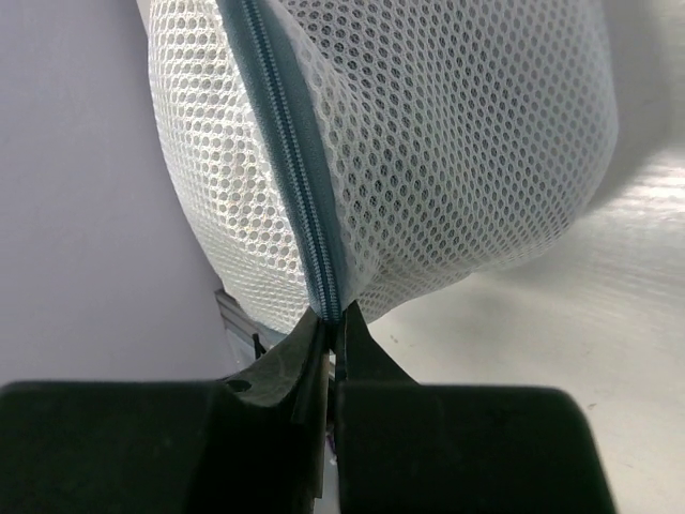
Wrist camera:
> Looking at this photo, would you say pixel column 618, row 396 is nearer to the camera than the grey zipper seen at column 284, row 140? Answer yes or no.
No.
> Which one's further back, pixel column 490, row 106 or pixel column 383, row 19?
pixel column 490, row 106
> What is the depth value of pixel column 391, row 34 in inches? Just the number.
4.5
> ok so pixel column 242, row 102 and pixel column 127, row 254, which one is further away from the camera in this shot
pixel column 127, row 254
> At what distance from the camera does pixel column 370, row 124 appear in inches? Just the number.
4.3
